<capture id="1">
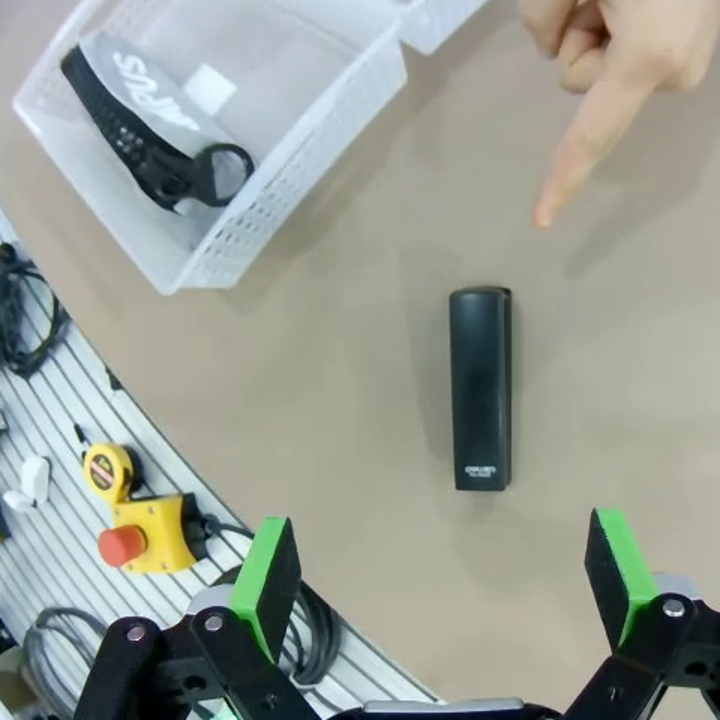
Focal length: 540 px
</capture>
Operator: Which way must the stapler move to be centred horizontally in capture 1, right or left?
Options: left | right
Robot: left
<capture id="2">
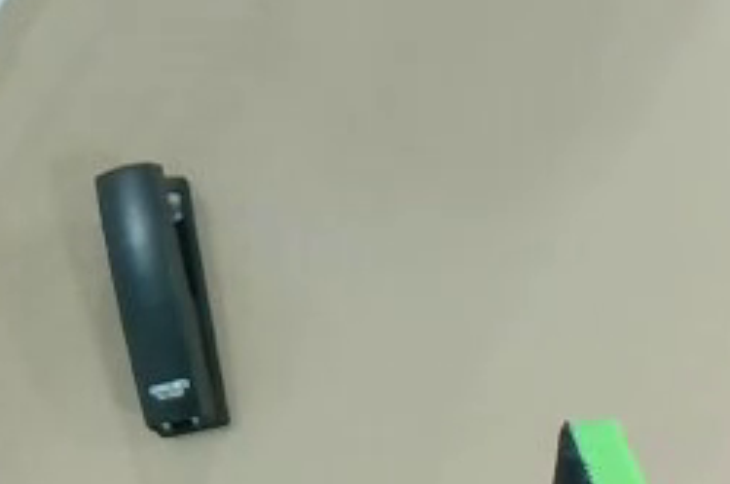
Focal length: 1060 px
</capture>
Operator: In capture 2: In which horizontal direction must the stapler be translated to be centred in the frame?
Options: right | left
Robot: right
